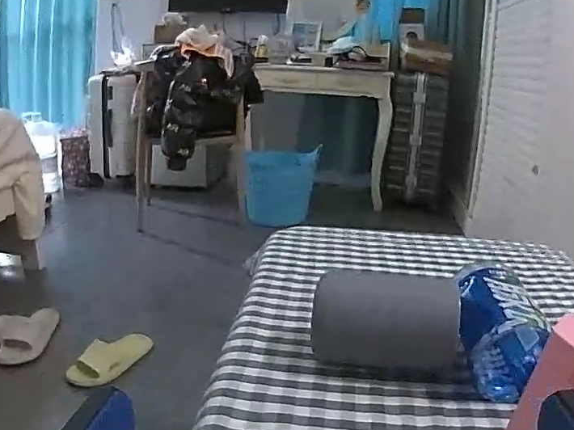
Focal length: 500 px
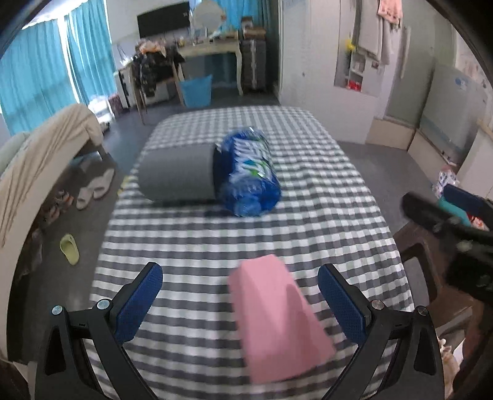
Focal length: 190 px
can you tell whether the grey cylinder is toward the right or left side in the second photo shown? left
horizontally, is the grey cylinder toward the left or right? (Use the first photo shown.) right
